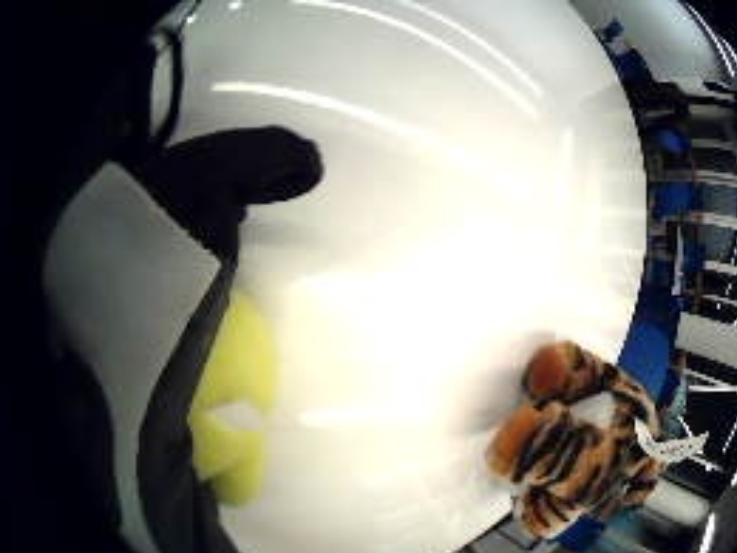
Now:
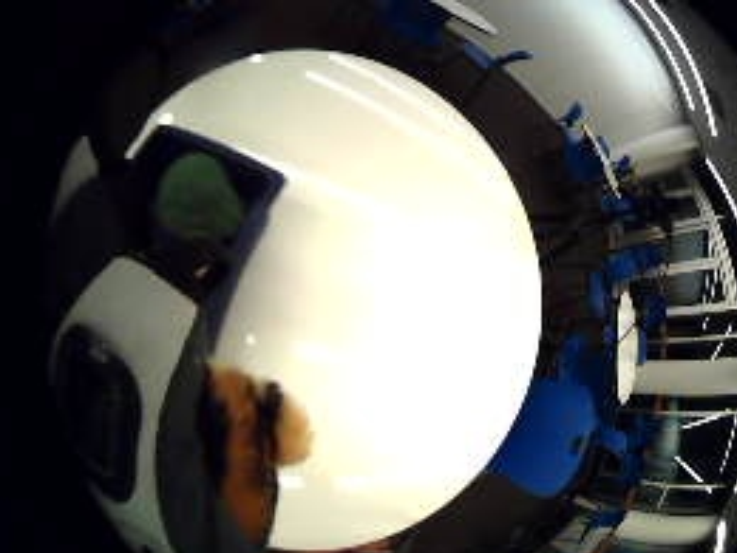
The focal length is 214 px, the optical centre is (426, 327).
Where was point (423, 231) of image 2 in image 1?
out of view
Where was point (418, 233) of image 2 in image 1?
out of view
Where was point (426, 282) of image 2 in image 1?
out of view
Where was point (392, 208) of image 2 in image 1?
out of view
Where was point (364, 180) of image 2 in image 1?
out of view
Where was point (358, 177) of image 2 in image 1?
out of view
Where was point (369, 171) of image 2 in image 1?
out of view
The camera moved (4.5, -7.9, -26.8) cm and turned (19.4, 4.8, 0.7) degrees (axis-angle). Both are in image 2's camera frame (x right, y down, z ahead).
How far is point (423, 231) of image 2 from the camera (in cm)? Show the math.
Same point in image 1: out of view, so can't triangulate
Depth by eye: about 35.7 cm
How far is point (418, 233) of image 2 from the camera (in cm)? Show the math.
Same point in image 1: out of view, so can't triangulate
Depth by eye: about 35.0 cm
